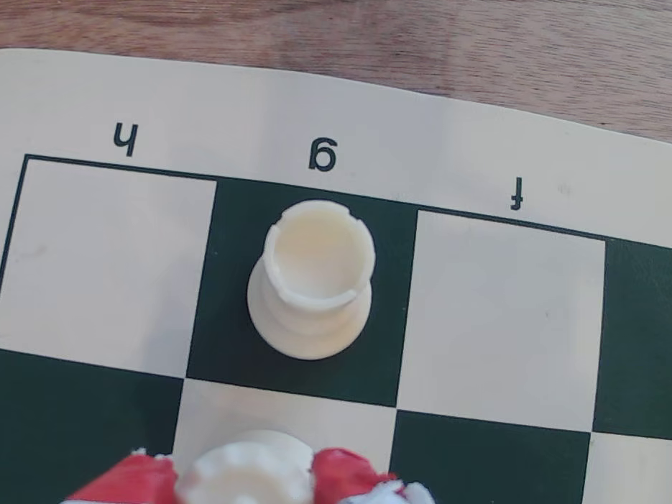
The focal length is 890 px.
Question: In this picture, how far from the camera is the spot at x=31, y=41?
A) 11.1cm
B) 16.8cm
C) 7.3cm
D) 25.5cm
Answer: B

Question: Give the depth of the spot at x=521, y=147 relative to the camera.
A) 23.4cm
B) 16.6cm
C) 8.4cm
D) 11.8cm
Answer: B

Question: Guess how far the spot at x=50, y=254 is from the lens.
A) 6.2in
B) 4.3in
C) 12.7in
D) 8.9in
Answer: A

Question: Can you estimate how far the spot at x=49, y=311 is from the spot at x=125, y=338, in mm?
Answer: 15mm

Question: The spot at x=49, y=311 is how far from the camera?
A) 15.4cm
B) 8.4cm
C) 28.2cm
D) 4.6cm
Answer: A

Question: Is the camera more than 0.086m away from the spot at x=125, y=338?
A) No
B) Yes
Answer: B

